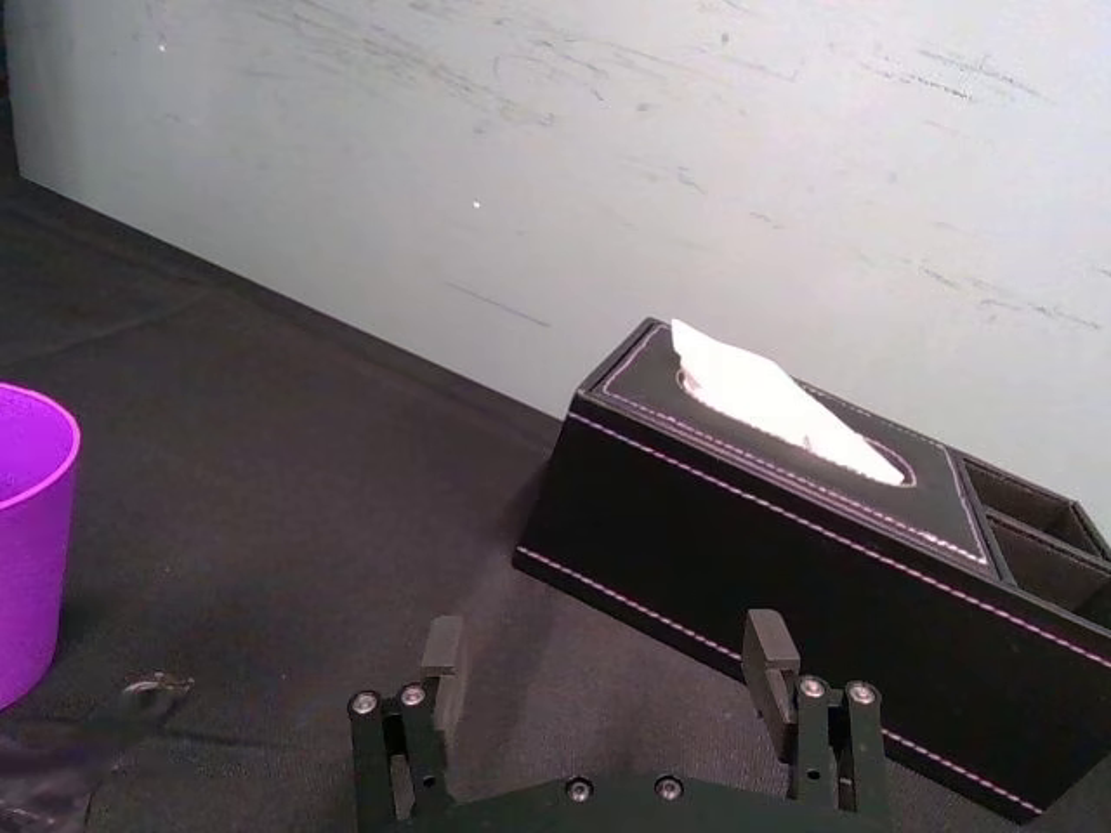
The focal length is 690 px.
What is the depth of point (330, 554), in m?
0.29
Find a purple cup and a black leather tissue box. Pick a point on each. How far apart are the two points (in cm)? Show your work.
Purple cup: pixel (40, 434), depth ≈ 19.5 cm
Black leather tissue box: pixel (950, 589), depth ≈ 24.7 cm
Offset in the image plane ≈ 29.7 cm
Depth offset = 24.7 - 19.5 = 5.2 cm
Straight-line distance = √(offset in the image plane² + depth offset²) = √(29.7² + 5.2²) = 30.2 cm
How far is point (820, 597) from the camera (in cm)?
26.7
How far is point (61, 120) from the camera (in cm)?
81.8
